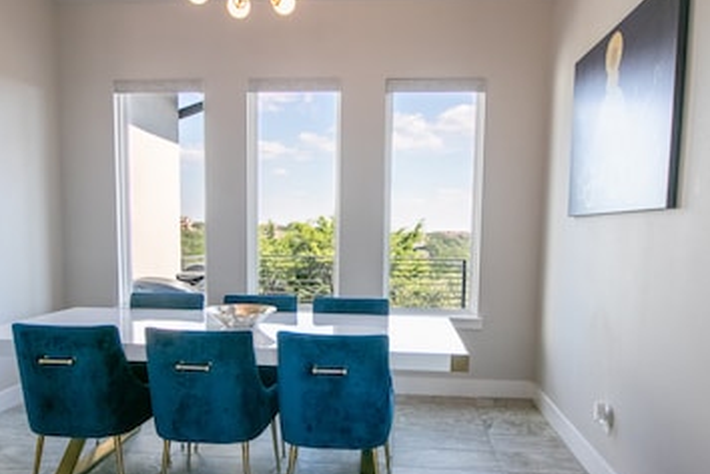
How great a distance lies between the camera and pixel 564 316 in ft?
11.0

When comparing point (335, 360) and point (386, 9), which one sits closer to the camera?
point (335, 360)

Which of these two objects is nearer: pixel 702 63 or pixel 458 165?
pixel 702 63

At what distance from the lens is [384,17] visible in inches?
161

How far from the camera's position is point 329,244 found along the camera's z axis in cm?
421

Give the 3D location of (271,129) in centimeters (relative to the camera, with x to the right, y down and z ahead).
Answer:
(-64, -80, 425)

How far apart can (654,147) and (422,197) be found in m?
2.08

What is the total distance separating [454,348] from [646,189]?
1.02m

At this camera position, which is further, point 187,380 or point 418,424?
point 418,424

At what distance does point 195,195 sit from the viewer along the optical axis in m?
4.27

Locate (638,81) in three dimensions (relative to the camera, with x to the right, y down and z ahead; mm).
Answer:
(1206, -649, 2404)

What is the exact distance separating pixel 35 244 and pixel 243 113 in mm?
1809

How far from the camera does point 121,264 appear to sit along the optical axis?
169 inches

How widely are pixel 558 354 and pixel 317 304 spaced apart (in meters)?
1.59

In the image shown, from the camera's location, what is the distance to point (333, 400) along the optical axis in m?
2.18

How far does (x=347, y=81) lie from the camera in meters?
4.09

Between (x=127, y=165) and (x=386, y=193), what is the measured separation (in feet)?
6.73

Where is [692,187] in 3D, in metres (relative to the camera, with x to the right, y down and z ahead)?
(1.19, -0.16, 1.96)

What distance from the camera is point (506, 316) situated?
13.2ft

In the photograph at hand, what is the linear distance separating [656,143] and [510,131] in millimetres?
1866

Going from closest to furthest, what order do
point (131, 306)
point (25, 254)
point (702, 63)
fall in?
point (702, 63)
point (131, 306)
point (25, 254)

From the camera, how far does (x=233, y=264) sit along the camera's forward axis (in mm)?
4187

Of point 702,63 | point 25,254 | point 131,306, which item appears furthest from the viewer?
point 25,254
